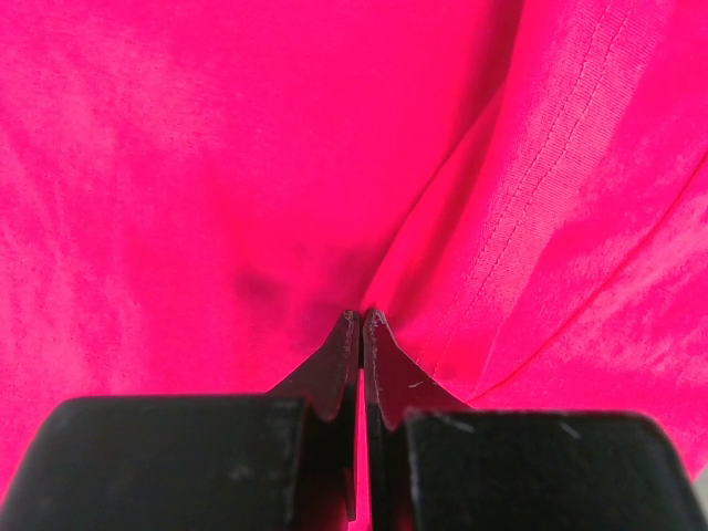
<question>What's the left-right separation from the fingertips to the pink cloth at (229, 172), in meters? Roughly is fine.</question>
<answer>left 0.05</answer>
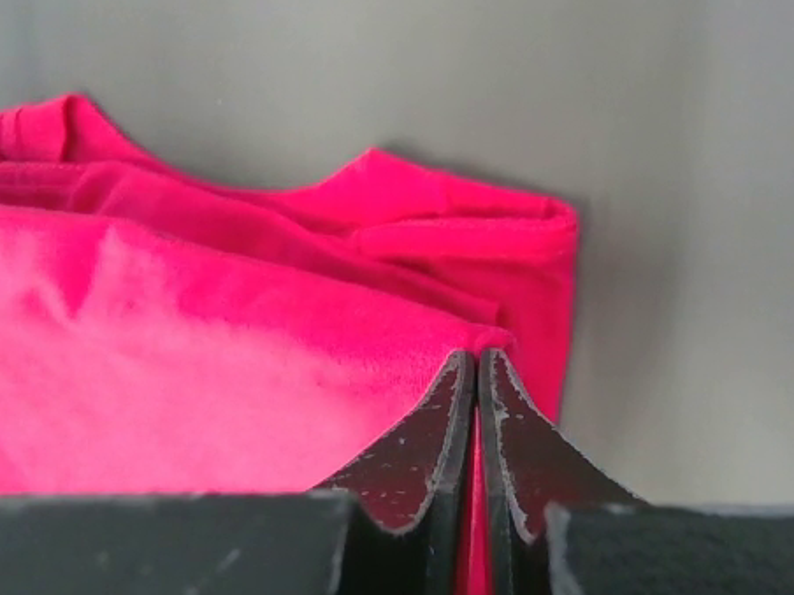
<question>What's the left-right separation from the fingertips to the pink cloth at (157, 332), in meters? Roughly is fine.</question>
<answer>left 0.09</answer>
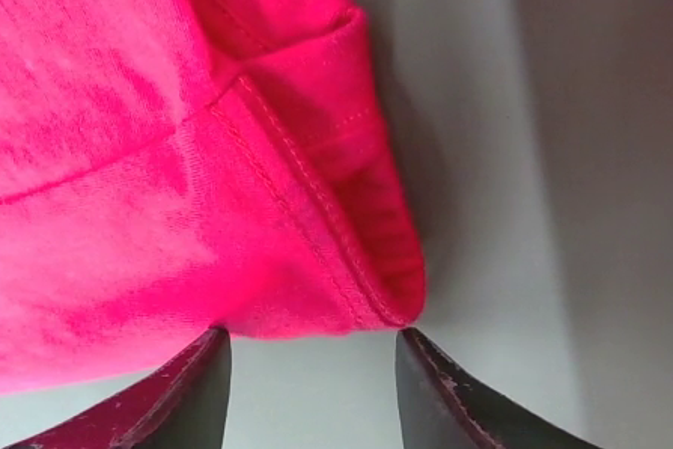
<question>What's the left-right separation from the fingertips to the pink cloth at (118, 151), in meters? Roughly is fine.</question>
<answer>left 0.04</answer>
